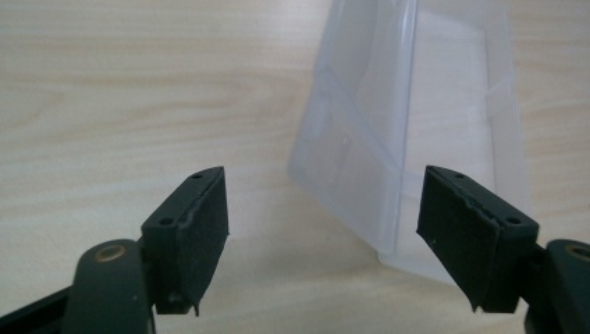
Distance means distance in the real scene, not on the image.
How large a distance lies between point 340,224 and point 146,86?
13.0 cm

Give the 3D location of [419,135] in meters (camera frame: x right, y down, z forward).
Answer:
(0.078, -0.020, 0.188)

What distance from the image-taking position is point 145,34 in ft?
0.597

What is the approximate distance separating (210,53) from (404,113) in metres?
0.127

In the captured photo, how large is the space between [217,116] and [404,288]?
13.2 centimetres

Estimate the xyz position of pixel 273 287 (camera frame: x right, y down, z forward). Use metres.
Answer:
(-0.010, 0.055, 0.137)

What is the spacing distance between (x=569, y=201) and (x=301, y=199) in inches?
6.83

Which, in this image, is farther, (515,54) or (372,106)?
(515,54)

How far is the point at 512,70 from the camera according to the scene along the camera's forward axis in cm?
23.2

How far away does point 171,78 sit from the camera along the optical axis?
0.173 metres

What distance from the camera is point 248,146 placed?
164 millimetres

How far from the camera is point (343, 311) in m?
0.138

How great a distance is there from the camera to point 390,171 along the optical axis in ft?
0.569

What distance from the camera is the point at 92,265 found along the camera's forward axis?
6.0cm

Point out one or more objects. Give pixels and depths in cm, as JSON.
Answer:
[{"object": "case", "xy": [409, 131], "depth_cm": 18.8}]

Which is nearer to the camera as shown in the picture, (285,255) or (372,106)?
(285,255)

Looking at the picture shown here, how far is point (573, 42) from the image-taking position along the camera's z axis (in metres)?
0.263

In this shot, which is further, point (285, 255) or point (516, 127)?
point (516, 127)
